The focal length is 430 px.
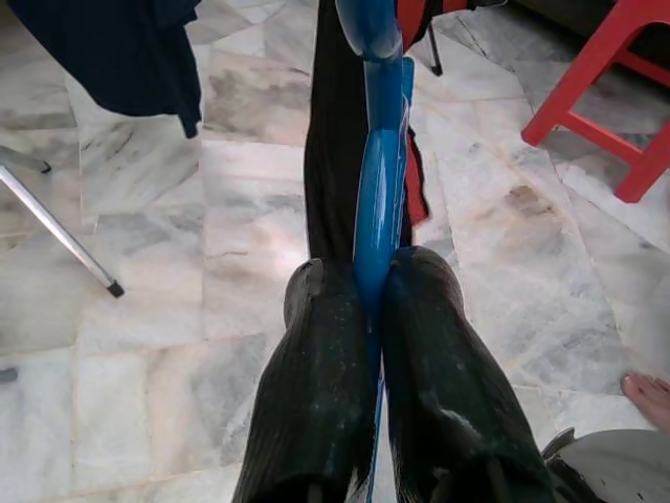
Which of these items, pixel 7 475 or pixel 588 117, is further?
pixel 588 117

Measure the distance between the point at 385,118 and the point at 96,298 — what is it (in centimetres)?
105.8

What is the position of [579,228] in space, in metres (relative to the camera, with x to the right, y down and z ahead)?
(0.611, -0.055, 1.094)

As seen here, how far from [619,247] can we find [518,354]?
1.344 feet

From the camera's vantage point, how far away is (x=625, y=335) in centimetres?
97.1

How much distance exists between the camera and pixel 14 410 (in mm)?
863

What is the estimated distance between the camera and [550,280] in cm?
102.8

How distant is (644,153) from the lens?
1029 mm

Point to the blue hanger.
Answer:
(378,189)

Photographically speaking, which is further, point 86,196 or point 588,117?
point 588,117

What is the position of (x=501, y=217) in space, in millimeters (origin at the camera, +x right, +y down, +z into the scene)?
(415, -85, 1103)

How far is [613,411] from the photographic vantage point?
0.898 meters

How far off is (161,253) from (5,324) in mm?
363

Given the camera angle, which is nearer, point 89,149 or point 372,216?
point 372,216

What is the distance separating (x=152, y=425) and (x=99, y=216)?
21.50 inches

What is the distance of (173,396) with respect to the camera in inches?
34.63

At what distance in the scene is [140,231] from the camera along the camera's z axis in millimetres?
1058

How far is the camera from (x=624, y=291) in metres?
1.019
